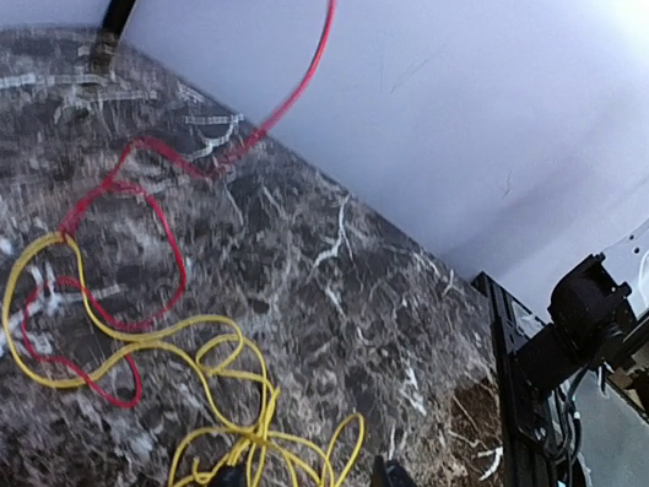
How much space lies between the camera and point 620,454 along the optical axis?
1.424 ft

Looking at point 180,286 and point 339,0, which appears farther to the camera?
point 339,0

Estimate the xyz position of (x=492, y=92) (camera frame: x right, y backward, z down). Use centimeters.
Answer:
(22.7, -51.3, -20.3)

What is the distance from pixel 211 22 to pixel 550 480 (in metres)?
0.713

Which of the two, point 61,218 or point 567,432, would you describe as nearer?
point 61,218

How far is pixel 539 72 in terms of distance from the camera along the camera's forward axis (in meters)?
0.485

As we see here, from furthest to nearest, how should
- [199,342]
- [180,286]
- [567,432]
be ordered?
1. [567,432]
2. [180,286]
3. [199,342]

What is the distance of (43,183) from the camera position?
241 mm

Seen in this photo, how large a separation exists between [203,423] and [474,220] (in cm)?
50.3

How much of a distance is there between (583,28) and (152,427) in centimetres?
63.1

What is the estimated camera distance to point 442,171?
57.2 cm

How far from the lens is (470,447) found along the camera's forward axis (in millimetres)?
289

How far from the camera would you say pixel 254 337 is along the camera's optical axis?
256mm

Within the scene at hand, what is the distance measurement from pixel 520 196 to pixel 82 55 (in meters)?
0.612

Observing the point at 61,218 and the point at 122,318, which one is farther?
the point at 61,218

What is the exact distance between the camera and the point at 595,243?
56.0 centimetres

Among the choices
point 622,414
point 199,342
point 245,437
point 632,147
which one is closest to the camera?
point 245,437

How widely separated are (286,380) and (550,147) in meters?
0.490

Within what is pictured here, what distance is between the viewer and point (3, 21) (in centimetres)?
38.8

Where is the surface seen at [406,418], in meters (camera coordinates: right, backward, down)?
(0.059, -0.276, 0.123)

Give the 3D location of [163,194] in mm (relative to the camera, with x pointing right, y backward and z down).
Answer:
(-125, -312, -39)

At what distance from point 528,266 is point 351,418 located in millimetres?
466

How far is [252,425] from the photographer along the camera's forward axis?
205 millimetres
